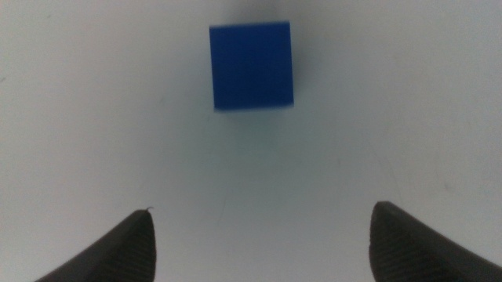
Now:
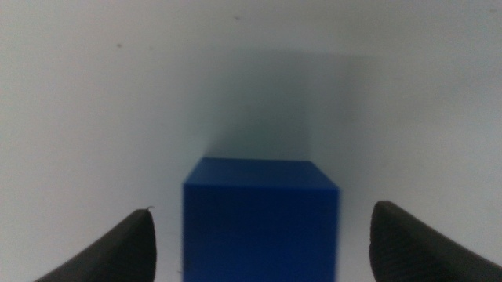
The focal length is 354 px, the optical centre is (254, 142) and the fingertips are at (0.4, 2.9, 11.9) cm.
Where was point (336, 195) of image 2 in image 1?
[289, 29]
